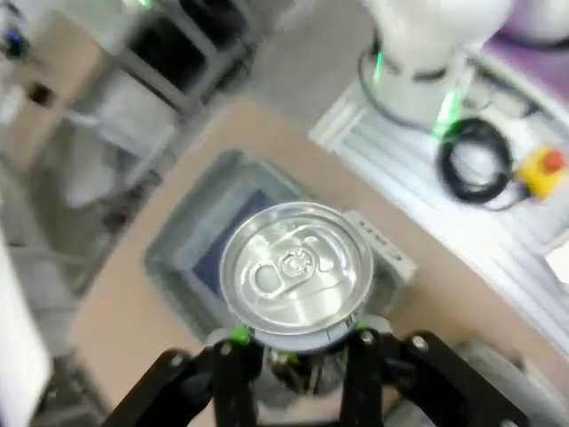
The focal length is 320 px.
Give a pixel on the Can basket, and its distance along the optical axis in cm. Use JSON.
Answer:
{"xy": [178, 258], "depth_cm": 46.8}

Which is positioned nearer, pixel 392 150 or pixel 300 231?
pixel 300 231

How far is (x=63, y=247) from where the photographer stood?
1717mm

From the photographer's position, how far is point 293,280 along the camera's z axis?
107 mm

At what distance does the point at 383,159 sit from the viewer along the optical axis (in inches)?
22.68

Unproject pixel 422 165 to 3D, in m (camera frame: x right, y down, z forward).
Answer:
(0.251, -0.088, 0.549)

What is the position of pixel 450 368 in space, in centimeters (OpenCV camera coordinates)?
(5.1, 4.8, 8.3)

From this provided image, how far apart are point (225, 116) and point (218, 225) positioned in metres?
0.194

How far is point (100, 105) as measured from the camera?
116.0cm

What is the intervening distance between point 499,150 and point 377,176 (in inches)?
9.52

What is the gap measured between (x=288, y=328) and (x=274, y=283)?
1.6 centimetres

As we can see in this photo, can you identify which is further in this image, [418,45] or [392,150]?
[392,150]

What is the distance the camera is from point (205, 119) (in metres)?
1.538

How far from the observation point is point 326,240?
0.114m

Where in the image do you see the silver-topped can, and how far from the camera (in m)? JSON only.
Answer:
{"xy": [297, 262], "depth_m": 0.111}

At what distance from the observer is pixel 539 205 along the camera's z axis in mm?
462

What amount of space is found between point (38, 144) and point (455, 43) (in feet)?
4.377

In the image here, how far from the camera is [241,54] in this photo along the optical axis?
1.518 metres

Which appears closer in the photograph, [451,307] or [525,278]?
[451,307]
